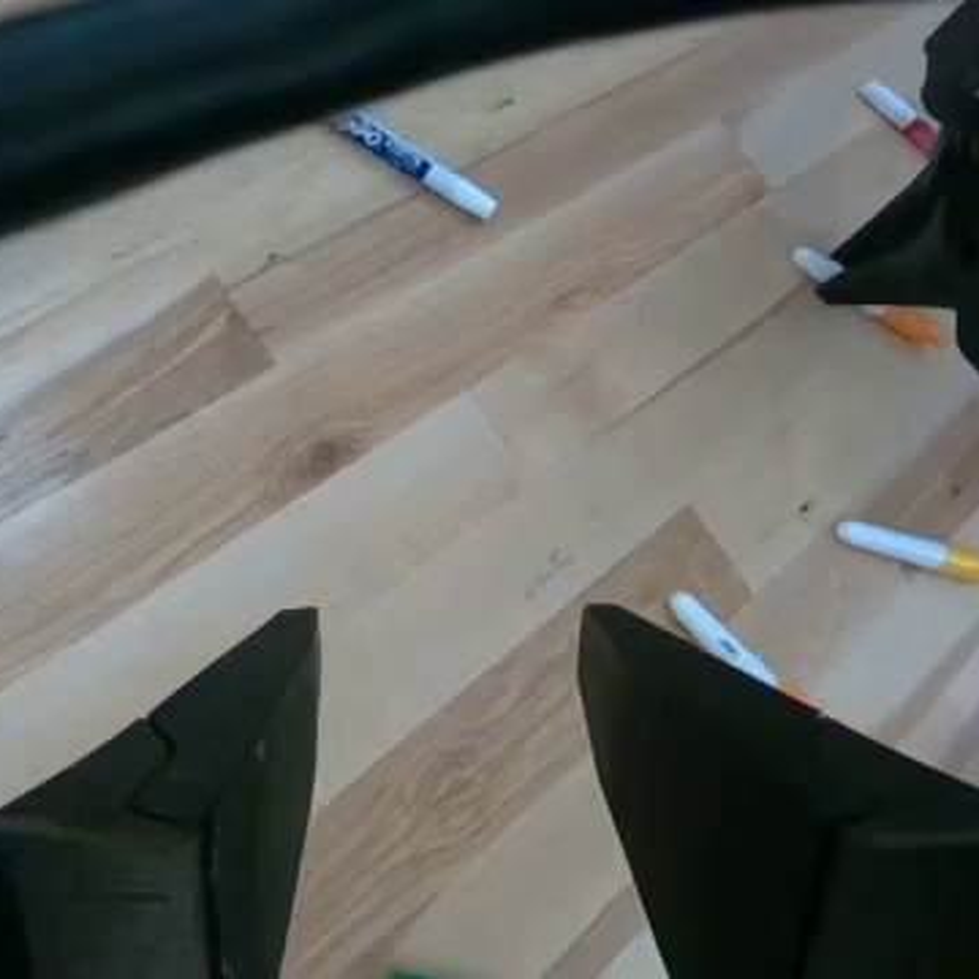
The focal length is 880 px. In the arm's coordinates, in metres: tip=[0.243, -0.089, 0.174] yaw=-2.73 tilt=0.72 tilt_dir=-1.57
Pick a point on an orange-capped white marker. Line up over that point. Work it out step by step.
Orange-capped white marker: at (966, 567)
Spot straight below the gripper: (217, 724)
Gap right in the image ≈ 0.321 m
Gap up in the image ≈ 0.071 m
Image right, in the arm's axes = (cos(yaw), sin(yaw)) = (cos(-2.73), sin(-2.73)) = (-0.916, -0.400)
Image up, in the arm's axes = (-sin(yaw), cos(yaw)) = (0.400, -0.916)
Move = gap right · image right + gap up · image up = 0.321 · (-0.916, -0.400) + 0.071 · (0.400, -0.916) = (-0.266, -0.193) m
Target = tip + move = (0.243, -0.089) + (-0.266, -0.193) = (-0.023, -0.282) m
Distance to move = √((-0.266)² + (-0.193)²) = 0.329 m
Lined up already (within 0.02 m)? 0.329 ≥ 0.02, so no
